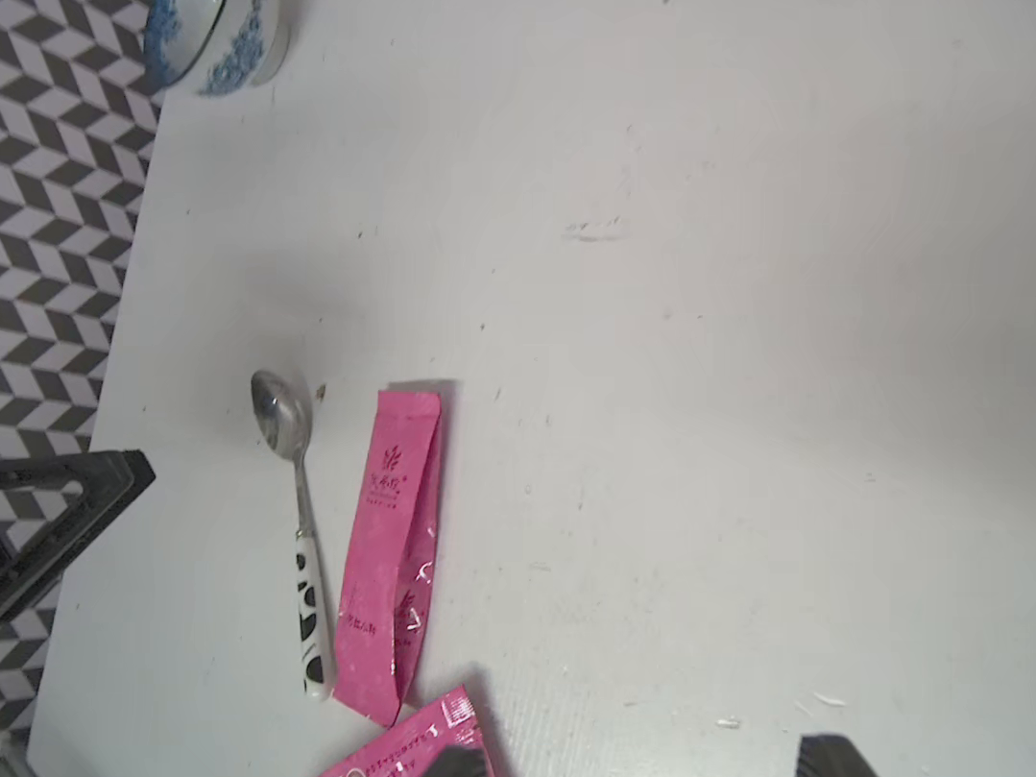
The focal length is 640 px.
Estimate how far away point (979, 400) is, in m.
0.188
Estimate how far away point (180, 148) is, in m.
0.527
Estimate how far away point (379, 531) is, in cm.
30.4
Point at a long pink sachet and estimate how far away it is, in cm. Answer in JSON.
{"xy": [383, 615], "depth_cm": 29.4}
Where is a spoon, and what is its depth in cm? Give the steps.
Pixel: (280, 410)
Opposite edges: (274, 375), (330, 679)
Apparent size = √((330 − 274)² + (679 − 375)²) = 309 px
Physical size ≈ 16.1 cm
Distance = focal length × physical size / apparent size = 640 × 16.1 / 309 = 33.3 cm
